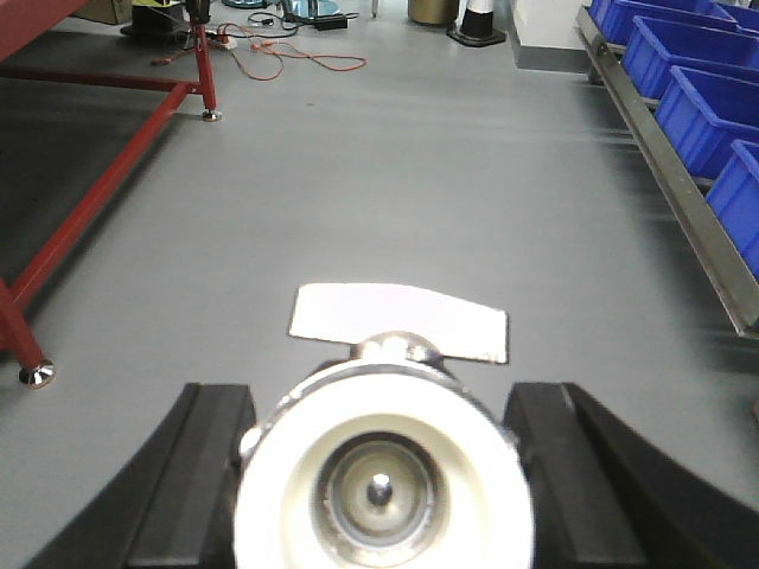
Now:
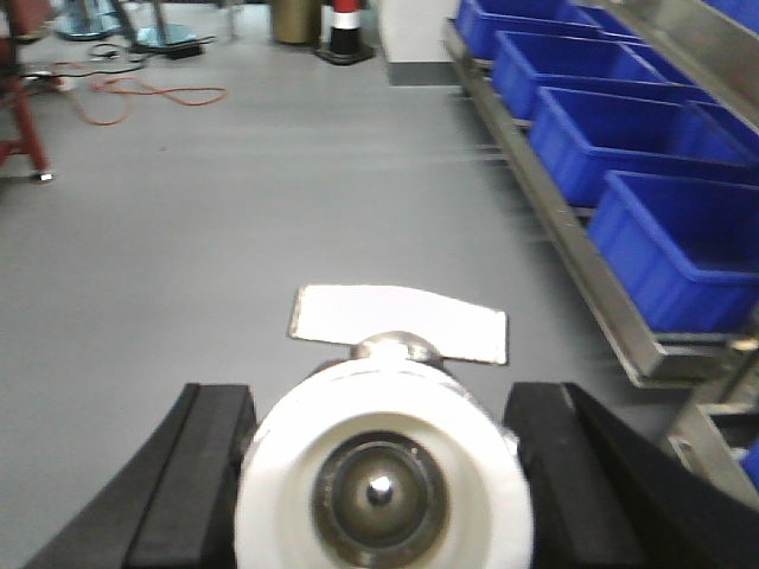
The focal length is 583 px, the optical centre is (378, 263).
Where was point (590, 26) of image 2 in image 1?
[727, 20]
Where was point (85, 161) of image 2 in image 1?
[244, 109]
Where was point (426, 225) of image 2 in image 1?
[541, 193]
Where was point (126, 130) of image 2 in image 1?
[278, 87]
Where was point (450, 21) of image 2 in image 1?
[584, 9]
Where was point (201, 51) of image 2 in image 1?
[345, 25]
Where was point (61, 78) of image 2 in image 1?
[226, 37]
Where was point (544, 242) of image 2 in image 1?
[663, 220]
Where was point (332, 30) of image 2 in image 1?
[466, 12]
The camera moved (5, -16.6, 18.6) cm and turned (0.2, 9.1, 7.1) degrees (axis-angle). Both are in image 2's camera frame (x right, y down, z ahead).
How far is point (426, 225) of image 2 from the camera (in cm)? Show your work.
Same point in image 1: (541, 193)
Lens distortion: small
Without the rotation = (541, 193) rotated by (-0.2, -9.1, -7.1) degrees = (435, 184)
Disparity in y = 184 - 225 = -41 px
Pixels from centre = 184 - 263 = -79 px
Depth = (focal length · move down - pixels from centre · move ahead) / disparity = (583 · (-16.6) - (-79) · 18.6) / (-41) = (-9677.8 - (-1469.4)) / (-41) = -8208.4 / (-41) = 200.2 cm
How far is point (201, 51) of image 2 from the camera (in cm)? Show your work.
Same point in image 1: (345, 25)
Lens distortion: small
Without the rotation = (345, 25) rotated by (-0.2, -9.1, -7.1) degrees = (221, 33)
Disparity in x = 221 - 201 = 20 px
Pixels from centre = 221 - 378 = -157 px
Depth = (focal length · move right - pixels from centre · move ahead) / disparity = (583 · 5 - (-157) · 18.6) / 20 = (2915 - (-2920.2)) / 20 = 5835.2 / 20 = 291.8 cm
